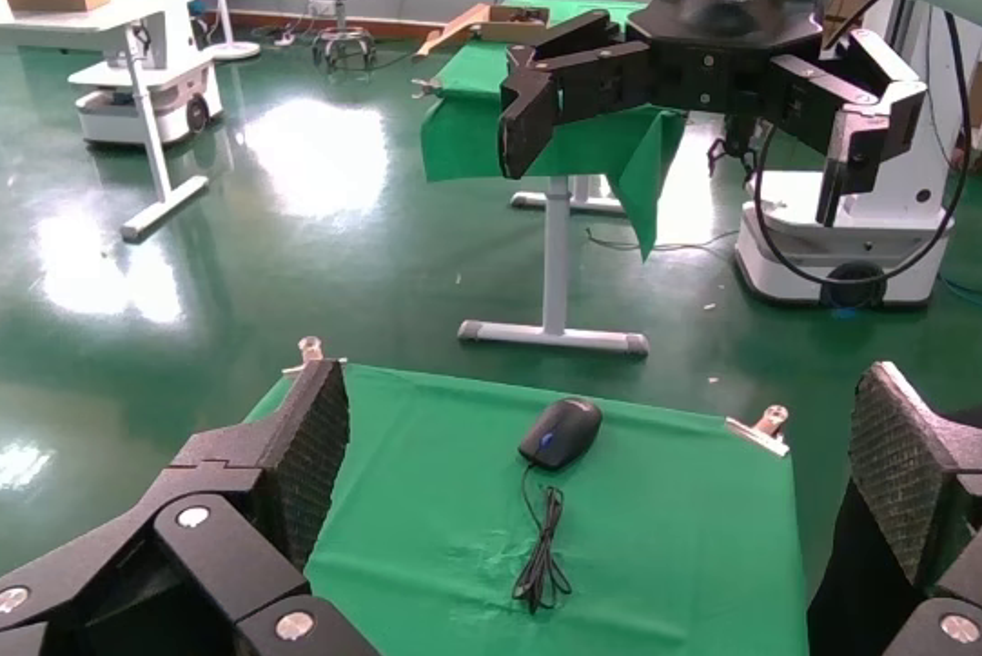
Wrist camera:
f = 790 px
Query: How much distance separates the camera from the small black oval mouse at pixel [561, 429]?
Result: The small black oval mouse at pixel [561, 429] sits 0.822 m from the camera.
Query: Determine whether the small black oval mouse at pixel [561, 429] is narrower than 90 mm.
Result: yes
